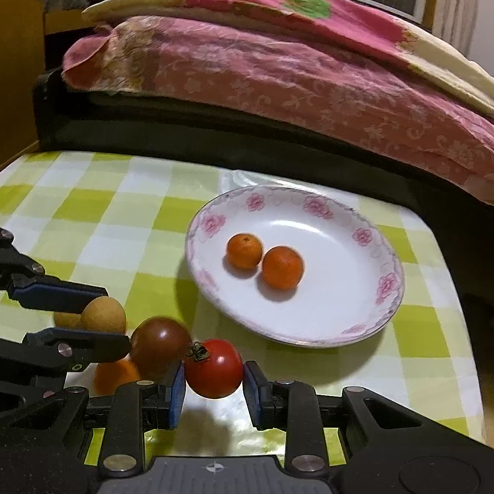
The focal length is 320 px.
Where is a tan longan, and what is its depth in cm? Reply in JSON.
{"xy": [104, 316], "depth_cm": 15.6}
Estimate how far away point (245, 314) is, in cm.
23.1
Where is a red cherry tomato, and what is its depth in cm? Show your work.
Location: (213, 368)
Edges: (214, 339), (214, 399)
Size in pixels = 399 − 339 = 60 px
Actual size ≈ 2.7 cm
Distance = focal length × actual size / size in pixels = 320 × 2.7 / 60 = 14.4 cm
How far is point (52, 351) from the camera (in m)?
0.116
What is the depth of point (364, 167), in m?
0.330
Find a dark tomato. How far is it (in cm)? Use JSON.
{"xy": [159, 346], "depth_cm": 18.3}
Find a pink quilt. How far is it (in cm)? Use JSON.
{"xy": [323, 81], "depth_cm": 28.5}
